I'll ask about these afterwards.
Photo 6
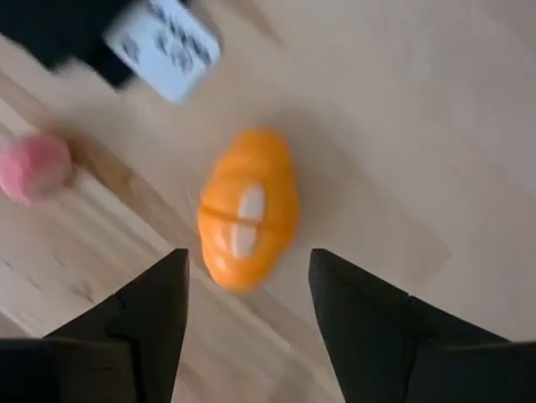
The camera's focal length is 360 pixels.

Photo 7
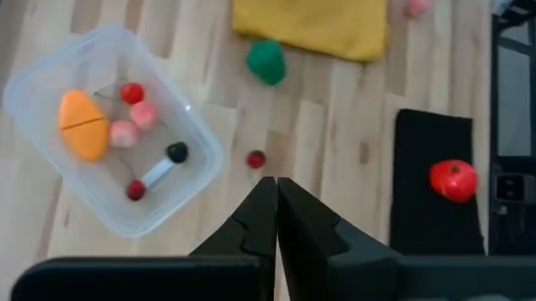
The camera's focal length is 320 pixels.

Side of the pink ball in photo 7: left.
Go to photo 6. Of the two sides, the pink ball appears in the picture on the left.
